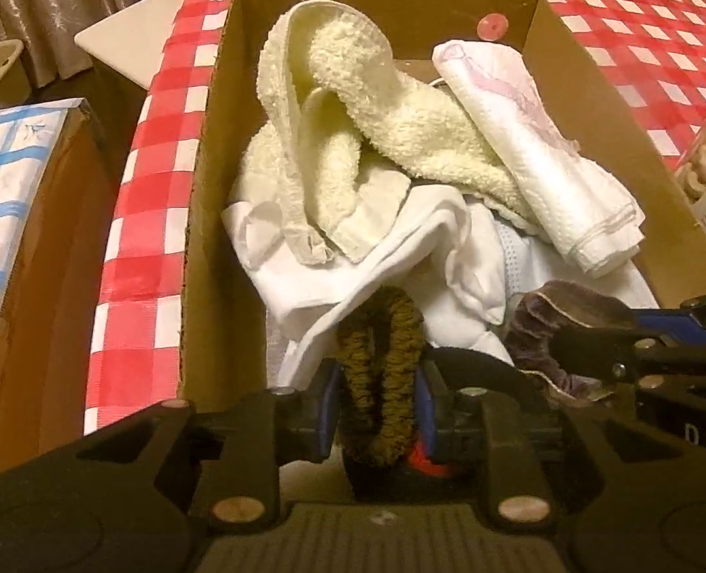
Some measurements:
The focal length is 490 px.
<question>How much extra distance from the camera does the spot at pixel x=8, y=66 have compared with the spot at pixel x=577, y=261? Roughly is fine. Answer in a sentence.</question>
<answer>It's 1018 mm farther away.</answer>
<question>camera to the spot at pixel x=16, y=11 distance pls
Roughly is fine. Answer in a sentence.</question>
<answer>I'd estimate 1172 mm.</answer>
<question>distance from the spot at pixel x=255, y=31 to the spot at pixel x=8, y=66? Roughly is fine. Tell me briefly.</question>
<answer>Around 1496 mm, point to point.</answer>
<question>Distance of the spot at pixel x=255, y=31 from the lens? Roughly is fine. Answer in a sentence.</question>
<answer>It's 288 mm away.</answer>
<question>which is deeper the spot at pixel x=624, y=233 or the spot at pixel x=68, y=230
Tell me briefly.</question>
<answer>Looks like the spot at pixel x=68, y=230.</answer>
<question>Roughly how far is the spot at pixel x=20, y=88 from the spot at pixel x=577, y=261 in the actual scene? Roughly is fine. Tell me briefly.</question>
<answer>roughly 1822 mm</answer>
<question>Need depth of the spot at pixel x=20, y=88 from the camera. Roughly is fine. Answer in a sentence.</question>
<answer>The camera is 1305 mm from the spot at pixel x=20, y=88.</answer>
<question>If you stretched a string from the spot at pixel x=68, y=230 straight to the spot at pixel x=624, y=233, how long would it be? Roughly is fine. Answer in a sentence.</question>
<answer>I get 820 mm.</answer>
